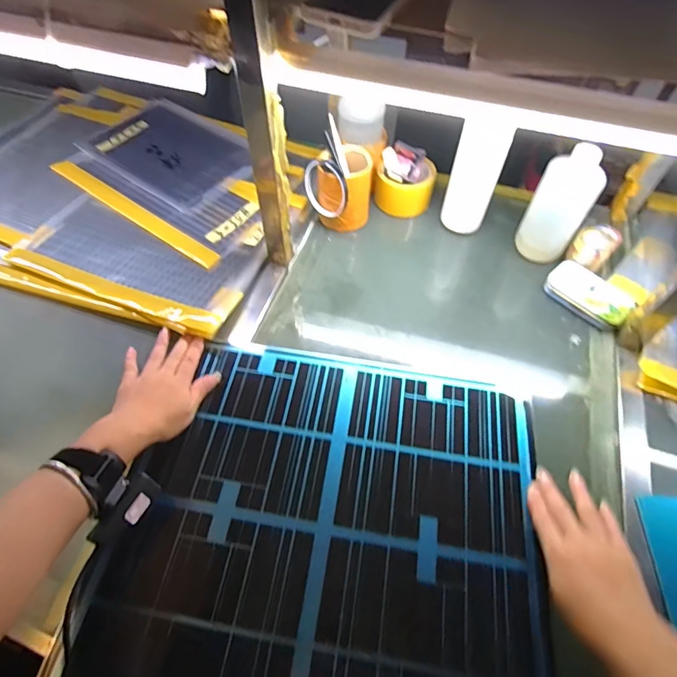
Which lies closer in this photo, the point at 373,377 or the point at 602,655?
the point at 602,655

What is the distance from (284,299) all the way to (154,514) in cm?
32.0

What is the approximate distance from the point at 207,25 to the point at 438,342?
44.3cm

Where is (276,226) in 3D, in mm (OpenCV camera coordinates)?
(-85, -154, 586)

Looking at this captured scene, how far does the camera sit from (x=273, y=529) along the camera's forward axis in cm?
44.4

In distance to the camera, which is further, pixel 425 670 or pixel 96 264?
pixel 96 264

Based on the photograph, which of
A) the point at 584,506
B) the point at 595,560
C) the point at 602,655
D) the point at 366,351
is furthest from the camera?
the point at 366,351

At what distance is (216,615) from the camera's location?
1.320 feet

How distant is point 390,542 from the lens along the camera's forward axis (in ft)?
1.445

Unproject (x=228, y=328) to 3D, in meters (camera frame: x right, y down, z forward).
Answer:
(-0.150, -0.014, 0.577)

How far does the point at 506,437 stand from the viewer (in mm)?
507

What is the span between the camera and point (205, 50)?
42.5 centimetres

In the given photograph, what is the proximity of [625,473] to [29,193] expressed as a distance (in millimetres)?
960

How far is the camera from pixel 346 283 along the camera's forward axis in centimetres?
64.3

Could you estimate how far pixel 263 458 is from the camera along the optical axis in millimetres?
485

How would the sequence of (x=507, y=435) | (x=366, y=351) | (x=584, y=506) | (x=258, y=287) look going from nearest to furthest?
(x=584, y=506)
(x=507, y=435)
(x=366, y=351)
(x=258, y=287)

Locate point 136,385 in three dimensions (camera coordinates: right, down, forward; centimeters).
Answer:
(-23.1, 5.4, 48.7)

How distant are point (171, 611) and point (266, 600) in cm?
8.9

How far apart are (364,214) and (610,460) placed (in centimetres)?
48.0

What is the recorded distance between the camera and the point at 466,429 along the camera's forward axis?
1.676 ft

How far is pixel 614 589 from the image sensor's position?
0.351 metres

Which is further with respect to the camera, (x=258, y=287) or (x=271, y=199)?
(x=258, y=287)

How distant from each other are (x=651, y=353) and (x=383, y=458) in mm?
378
